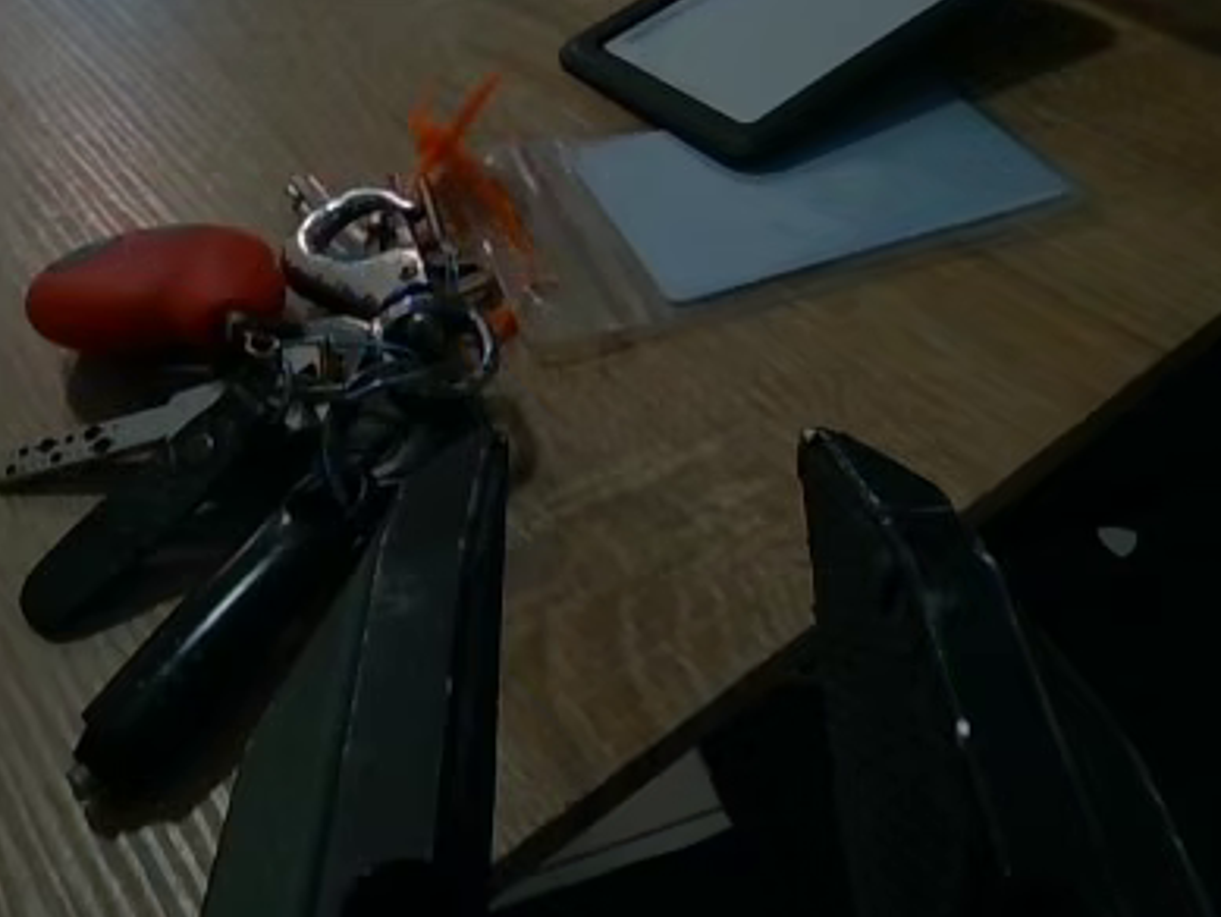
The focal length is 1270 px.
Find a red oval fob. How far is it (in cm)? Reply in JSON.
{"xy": [152, 290], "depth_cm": 20.8}
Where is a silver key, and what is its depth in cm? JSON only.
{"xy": [108, 441], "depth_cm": 20.2}
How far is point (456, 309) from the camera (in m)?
0.208
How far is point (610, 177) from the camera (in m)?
0.260
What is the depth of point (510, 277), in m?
0.240
